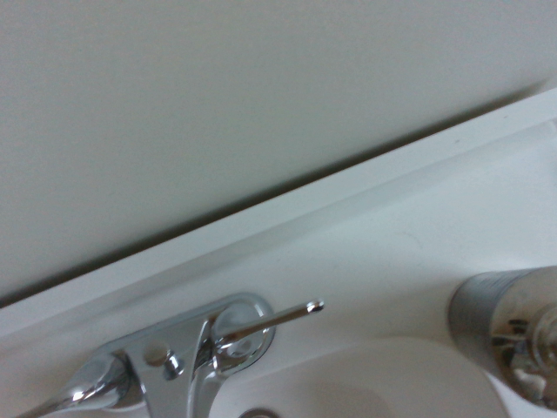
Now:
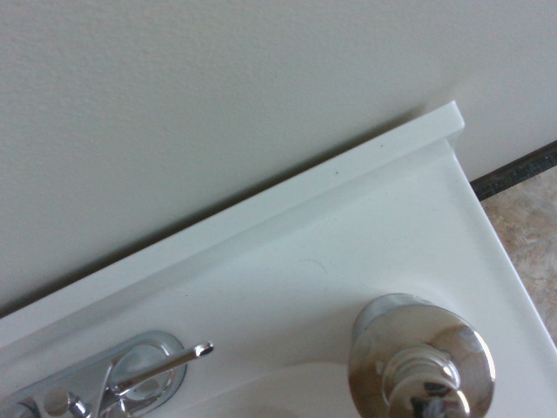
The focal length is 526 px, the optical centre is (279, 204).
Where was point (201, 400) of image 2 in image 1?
[288, 364]
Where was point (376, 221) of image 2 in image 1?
[476, 200]
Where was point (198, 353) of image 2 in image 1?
[310, 310]
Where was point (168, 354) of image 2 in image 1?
[262, 315]
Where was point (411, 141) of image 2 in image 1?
[532, 116]
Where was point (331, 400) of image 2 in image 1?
[420, 373]
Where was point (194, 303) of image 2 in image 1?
[286, 269]
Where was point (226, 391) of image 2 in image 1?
[314, 357]
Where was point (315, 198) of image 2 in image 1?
[430, 167]
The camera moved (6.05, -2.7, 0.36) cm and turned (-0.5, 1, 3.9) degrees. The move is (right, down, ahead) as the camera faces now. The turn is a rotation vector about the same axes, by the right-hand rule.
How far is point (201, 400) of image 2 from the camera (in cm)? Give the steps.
Same point in image 1: (288, 364)
Lens distortion: small
Corrected for the turn = (288, 364) rotated by (0.5, -1, -3.9) degrees = (289, 358)
Shift in x = 289 − 201 = 88 px
Pixels from centre = 289 − 279 = 10 px
Depth = (focal length × move right − pixels from centre × move ahead) / shift = (526 × 6.05 − 10 × 0.36) / 88 = (3182.3 − 3.6) / 88 = 3178.7 / 88 = 36.1 cm
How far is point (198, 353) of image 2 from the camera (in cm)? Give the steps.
Same point in image 1: (310, 310)
Lens distortion: small
Corrected for the turn = (310, 310) rotated by (0.5, -1, -3.9) degrees = (308, 303)
Shift in x = 308 − 198 = 110 px
Pixels from centre = 308 − 279 = 29 px
Depth = (focal length × move right − pixels from centre × move ahead) / shift = (526 × 6.05 − 29 × 0.36) / 110 = (3182.3 − 10.44) / 110 = 3171.86 / 110 = 28.8 cm
